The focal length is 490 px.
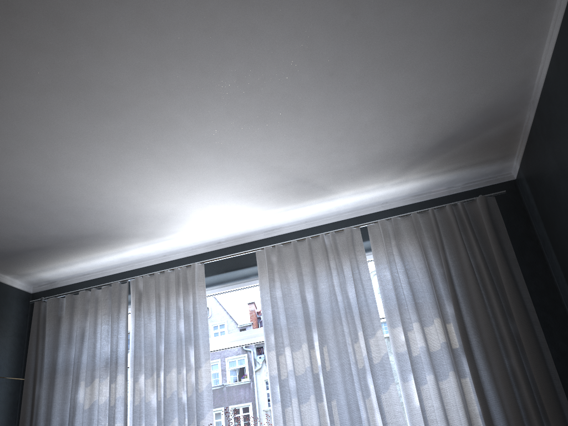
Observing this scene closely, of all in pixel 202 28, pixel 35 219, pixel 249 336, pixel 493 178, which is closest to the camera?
pixel 202 28

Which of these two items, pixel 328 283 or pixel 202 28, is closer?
pixel 202 28

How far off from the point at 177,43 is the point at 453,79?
4.88ft

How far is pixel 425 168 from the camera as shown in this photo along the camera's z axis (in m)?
3.53

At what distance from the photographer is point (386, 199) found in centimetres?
389

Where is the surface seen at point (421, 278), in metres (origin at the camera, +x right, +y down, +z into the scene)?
(0.97, 0.41, 3.45)

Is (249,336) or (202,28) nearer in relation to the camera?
(202,28)

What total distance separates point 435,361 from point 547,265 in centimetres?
107

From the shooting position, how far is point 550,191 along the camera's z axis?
3.06 metres

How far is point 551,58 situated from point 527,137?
76 cm

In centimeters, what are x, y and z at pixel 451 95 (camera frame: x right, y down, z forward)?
(96, -72, 283)

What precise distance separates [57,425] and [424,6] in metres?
3.78

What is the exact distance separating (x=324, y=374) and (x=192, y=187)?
1.55m

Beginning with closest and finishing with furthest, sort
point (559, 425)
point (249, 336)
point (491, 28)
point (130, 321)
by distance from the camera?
point (491, 28)
point (559, 425)
point (249, 336)
point (130, 321)

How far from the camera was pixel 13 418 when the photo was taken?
159 inches

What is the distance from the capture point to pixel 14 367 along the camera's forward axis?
4165 mm

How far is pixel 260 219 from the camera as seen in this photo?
3.92 meters

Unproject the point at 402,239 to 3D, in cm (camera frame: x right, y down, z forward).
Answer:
(86, 13, 356)

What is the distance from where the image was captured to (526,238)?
3.53 meters

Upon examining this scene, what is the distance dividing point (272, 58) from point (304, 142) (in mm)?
751

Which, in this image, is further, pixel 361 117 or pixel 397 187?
pixel 397 187

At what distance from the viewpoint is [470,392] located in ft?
9.96

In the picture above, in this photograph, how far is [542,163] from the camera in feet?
10.1
